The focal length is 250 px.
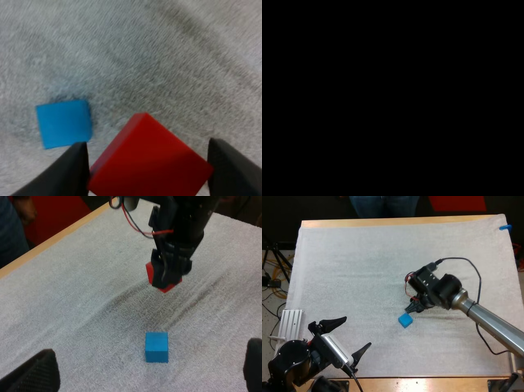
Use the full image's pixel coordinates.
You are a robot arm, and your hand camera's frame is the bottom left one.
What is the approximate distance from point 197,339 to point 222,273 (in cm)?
18.8

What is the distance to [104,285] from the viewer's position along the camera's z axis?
23.37 inches

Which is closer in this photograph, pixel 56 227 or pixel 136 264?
pixel 136 264

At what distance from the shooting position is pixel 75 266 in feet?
2.150

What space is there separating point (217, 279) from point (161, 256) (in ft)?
0.940

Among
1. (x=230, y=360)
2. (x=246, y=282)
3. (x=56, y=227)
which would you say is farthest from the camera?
(x=56, y=227)

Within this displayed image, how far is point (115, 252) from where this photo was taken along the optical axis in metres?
0.673

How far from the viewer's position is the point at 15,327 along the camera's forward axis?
545 millimetres

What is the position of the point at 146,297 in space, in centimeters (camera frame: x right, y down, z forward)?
(2.3, -0.3, 55.3)

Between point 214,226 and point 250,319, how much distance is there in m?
0.319

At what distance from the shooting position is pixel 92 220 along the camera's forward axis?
79.8 centimetres

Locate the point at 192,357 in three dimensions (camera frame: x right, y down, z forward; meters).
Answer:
(0.100, 0.105, 0.446)

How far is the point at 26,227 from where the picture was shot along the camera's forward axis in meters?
1.015

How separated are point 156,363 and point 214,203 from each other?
0.935 ft

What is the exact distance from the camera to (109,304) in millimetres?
553

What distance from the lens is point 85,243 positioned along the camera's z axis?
72.0cm

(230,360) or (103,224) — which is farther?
(103,224)
